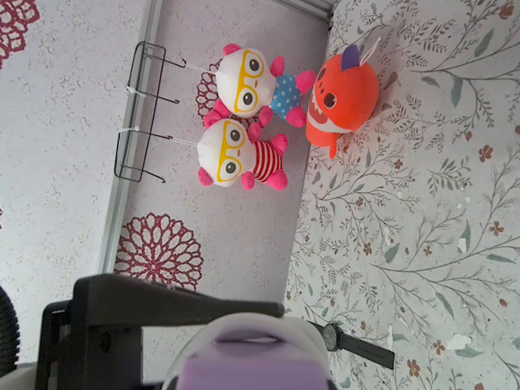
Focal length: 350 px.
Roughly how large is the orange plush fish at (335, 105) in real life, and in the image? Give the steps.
Physical size ≈ 16.2 cm
Edge pixels: (308, 138), (368, 65)
Size in the image = √((368 - 308)² + (138 - 65)²) = 94 px
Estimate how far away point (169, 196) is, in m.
0.734
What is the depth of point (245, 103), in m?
0.686
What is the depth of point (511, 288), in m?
0.343
